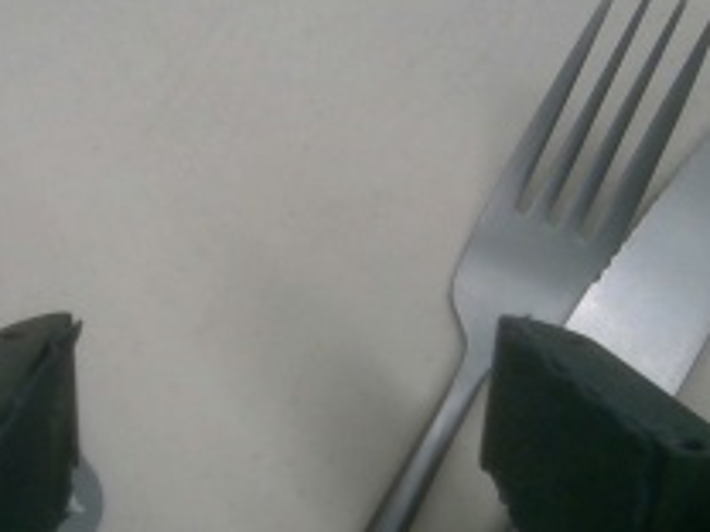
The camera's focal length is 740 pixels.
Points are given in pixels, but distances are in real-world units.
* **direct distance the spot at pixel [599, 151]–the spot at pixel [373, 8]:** 6 cm
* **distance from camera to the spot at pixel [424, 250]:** 15 cm
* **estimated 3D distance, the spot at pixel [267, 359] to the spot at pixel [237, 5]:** 8 cm
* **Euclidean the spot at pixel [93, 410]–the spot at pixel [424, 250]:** 7 cm
